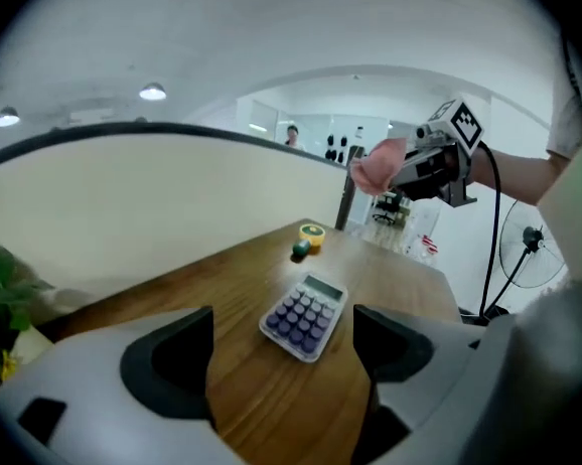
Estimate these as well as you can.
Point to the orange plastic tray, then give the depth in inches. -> Orange plastic tray not visible.
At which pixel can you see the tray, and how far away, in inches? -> Not in this picture.
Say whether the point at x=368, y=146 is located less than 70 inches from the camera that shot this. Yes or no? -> No.
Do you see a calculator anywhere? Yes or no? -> Yes.
